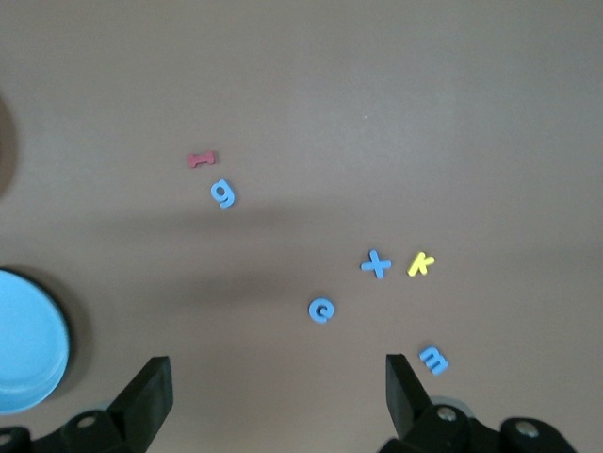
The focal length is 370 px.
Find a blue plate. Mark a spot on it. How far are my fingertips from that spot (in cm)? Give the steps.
Where the fingertips would meet: pixel (279, 360), depth ≈ 16.4 cm
Blue plate: pixel (34, 334), depth ≈ 49.1 cm
Ahead = object depth - fingertip depth = 49.1 - 16.4 = 32.7 cm
Right of the fingertips ≈ -35.6 cm
Down from the fingertips ≈ 8.5 cm
Distance = sqrt(ahead^2 + right^2 + down^2) = sqrt(32.7^2 + (-35.6)^2 + 8.5^2) = 49.1 cm
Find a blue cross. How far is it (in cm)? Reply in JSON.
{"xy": [373, 264], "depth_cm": 46.8}
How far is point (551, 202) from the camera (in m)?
0.46
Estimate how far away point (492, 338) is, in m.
0.49
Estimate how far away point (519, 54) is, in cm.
42.7
